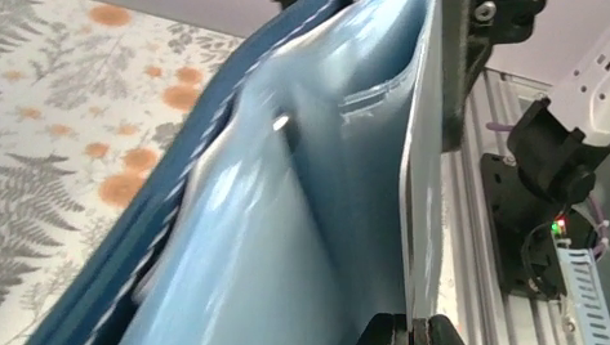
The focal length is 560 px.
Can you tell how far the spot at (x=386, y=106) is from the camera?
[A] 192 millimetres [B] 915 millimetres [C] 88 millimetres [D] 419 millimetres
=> C
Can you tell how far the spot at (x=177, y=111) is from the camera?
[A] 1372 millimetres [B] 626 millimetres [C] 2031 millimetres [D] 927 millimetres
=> B
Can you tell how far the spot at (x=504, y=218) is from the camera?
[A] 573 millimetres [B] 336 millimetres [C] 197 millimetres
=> A
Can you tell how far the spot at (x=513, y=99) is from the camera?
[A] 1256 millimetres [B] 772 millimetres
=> B
